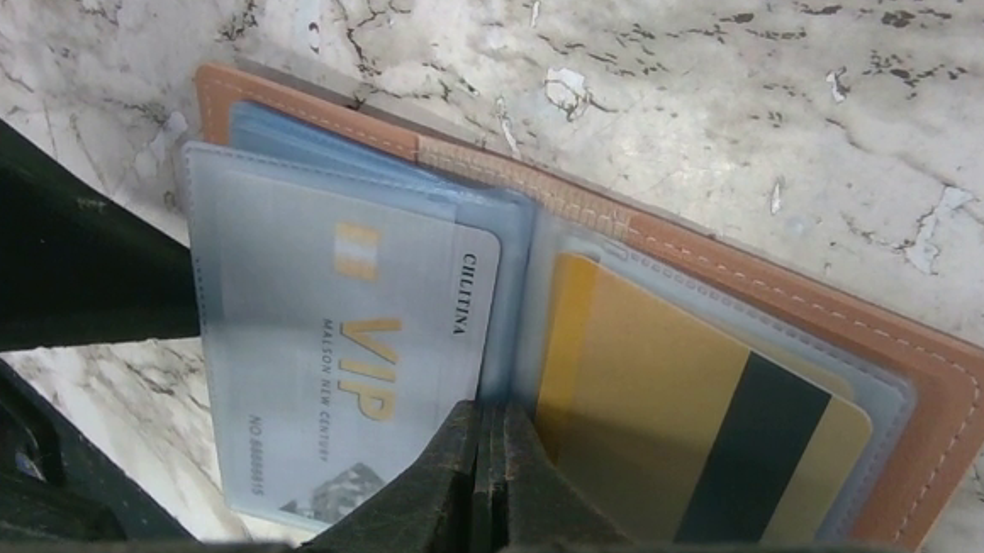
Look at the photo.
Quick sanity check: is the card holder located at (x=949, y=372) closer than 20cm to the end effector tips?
yes
